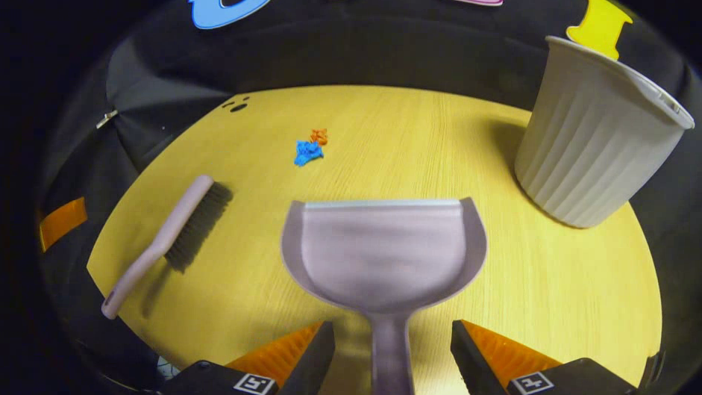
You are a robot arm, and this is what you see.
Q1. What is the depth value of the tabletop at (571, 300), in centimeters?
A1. about 15 centimeters

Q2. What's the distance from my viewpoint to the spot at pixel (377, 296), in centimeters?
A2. about 19 centimeters

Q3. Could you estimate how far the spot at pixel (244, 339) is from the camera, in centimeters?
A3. about 18 centimeters

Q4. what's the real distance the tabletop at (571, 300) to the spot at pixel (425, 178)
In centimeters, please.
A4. about 26 centimeters

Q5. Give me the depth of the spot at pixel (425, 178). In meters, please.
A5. about 0.31 meters

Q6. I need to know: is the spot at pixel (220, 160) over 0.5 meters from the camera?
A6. no

